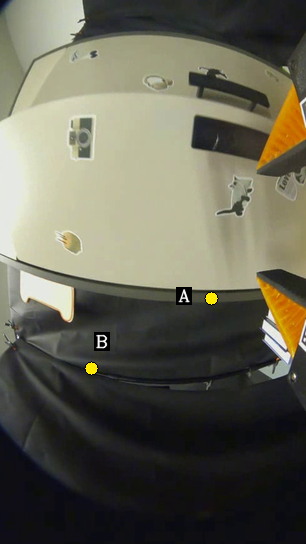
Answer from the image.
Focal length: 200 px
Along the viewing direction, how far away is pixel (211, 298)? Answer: 11.6 in.
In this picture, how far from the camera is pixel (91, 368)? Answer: 24.6 in.
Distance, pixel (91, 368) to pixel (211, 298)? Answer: 22.5 in.
